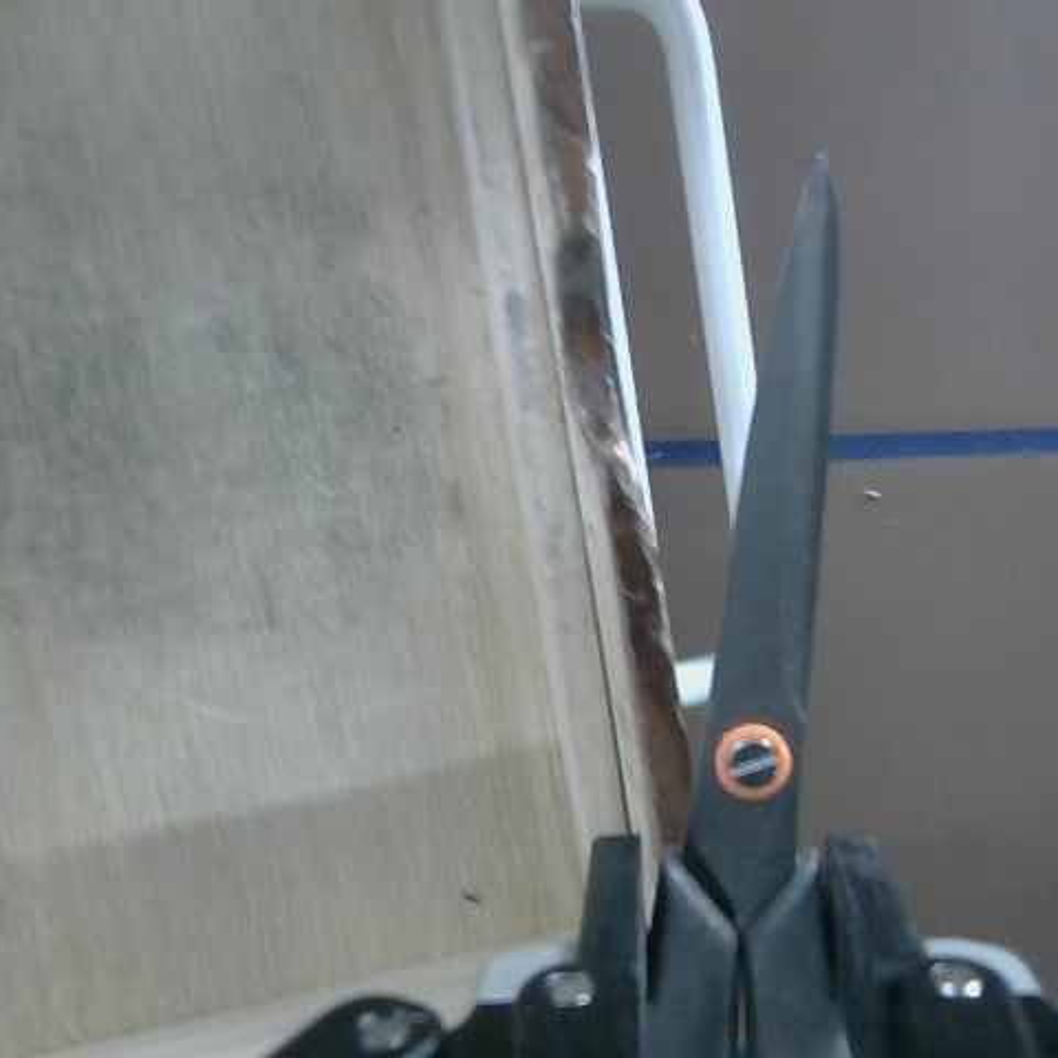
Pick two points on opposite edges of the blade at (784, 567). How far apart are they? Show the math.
True size ≈ 9.8 cm
Edges: (730, 914), (837, 230)
Apparent size = √((837 − 730)² + (914 − 230)²) = 692 px
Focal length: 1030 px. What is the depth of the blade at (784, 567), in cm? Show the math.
Distance from the camera = focal length × true size ÷ apparent size = 1030 × 9.8 ÷ 692 = 14.6 cm
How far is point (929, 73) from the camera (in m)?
0.382
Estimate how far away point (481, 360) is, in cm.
25.7
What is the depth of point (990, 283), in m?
0.396
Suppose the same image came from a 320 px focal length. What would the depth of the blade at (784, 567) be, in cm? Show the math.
Distance from the camera = focal length × true size ÷ apparent size = 320 × 9.8 ÷ 692 = 4.5 cm
